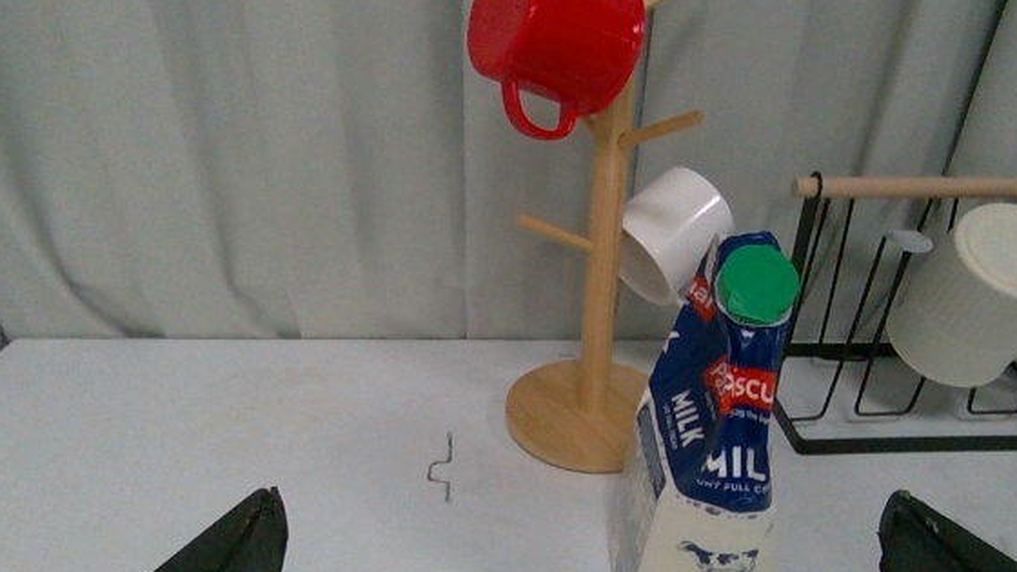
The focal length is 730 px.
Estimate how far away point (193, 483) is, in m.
0.48
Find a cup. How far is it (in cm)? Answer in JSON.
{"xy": [552, 28], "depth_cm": 34.5}
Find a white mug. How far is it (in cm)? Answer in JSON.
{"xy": [1005, 273], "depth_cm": 41.0}
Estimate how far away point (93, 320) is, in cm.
61.4
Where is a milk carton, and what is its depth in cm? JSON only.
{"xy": [691, 531], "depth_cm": 31.8}
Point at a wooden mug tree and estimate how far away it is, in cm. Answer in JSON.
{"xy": [572, 405], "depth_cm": 52.9}
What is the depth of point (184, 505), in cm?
46.1
